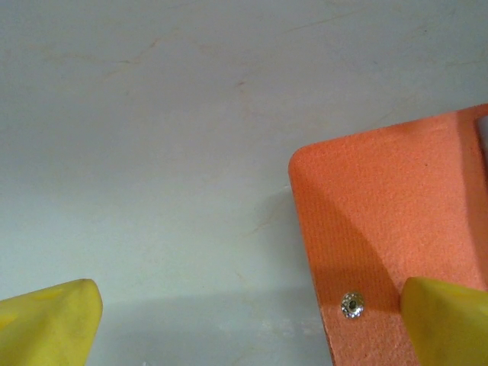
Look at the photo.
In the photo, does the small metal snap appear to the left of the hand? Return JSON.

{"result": false}

